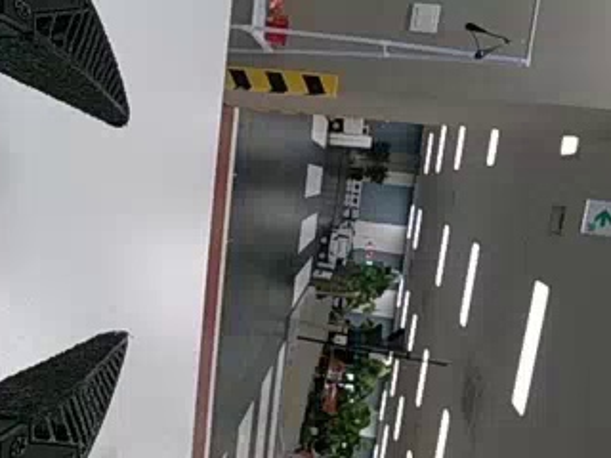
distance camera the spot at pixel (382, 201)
About 12.24 metres.
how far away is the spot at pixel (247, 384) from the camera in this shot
Roughly 4.41 metres.
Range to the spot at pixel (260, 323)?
Depth: 4.73 metres.
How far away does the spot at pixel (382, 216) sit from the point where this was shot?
12.27 metres, roughly.
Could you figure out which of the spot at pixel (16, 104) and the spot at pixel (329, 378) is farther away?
Probably the spot at pixel (329, 378).
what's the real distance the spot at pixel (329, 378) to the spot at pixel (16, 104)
It comes to 10.17 metres.
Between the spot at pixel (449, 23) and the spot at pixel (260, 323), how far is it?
~3.68 metres
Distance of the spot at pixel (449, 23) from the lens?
It's 1.87 metres away.
